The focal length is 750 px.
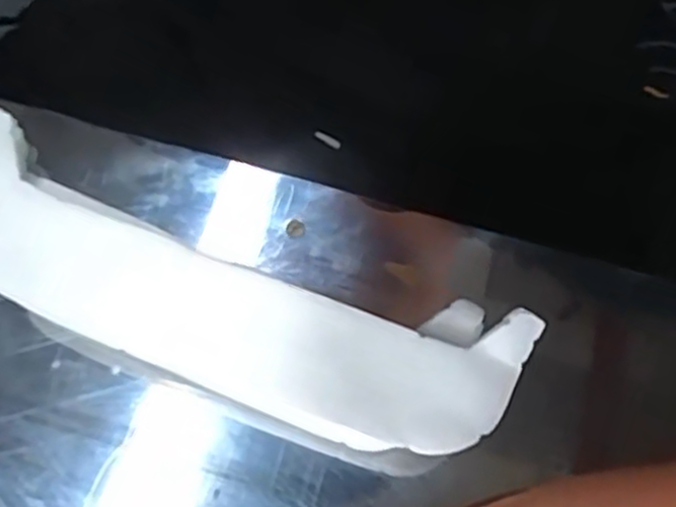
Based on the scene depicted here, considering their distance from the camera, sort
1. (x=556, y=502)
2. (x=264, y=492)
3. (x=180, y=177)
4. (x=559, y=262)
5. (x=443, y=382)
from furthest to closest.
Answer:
1. (x=559, y=262)
2. (x=180, y=177)
3. (x=264, y=492)
4. (x=443, y=382)
5. (x=556, y=502)

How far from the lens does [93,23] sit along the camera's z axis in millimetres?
485

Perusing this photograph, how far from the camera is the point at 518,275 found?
0.49 meters

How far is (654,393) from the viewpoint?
1.437 feet

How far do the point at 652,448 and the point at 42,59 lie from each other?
0.45 m

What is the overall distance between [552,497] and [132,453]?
0.14 meters

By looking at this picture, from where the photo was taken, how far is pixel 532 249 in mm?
488

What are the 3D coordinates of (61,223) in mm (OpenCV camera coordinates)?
(-96, -10, 261)

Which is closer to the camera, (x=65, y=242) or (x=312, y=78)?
(x=65, y=242)

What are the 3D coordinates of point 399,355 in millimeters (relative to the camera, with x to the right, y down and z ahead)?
(20, 33, 243)

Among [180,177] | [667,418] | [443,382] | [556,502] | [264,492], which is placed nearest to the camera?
[556,502]

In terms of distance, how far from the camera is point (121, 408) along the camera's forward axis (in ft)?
0.89

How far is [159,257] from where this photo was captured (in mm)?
261

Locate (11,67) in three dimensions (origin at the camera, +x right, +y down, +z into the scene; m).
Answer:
(-0.222, -0.127, 0.513)

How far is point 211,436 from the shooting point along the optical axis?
271 millimetres

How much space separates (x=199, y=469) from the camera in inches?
10.50

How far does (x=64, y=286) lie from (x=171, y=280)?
36 mm

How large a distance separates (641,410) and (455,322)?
241 millimetres

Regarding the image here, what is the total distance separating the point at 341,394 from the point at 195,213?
107 millimetres

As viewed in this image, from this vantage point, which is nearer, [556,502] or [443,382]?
[556,502]

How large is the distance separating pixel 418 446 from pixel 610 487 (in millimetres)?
56

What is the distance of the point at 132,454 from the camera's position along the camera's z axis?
26.6cm
